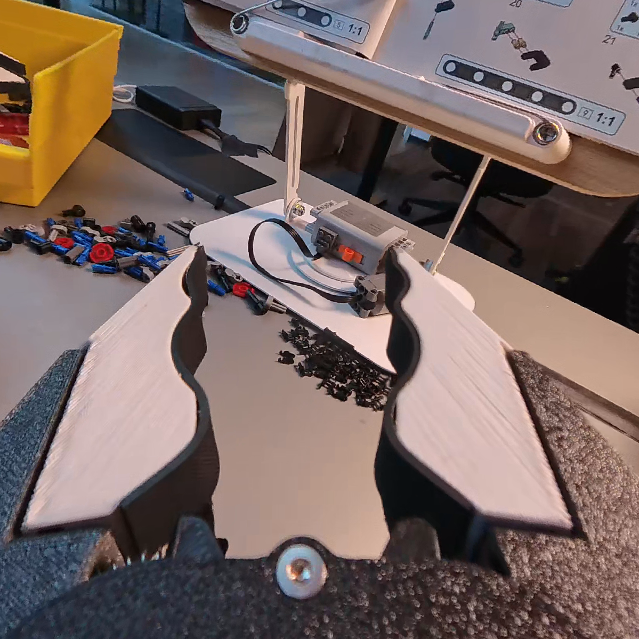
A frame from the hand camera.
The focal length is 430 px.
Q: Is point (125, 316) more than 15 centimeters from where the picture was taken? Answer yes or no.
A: No
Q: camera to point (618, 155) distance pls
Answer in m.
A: ~0.221 meters
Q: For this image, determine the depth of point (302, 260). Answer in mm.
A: ~360 millimeters
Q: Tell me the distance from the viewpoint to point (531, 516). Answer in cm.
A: ~6.5 centimeters
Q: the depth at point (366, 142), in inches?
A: ~98.8 inches
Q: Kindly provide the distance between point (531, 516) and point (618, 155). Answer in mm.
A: ~227 millimeters
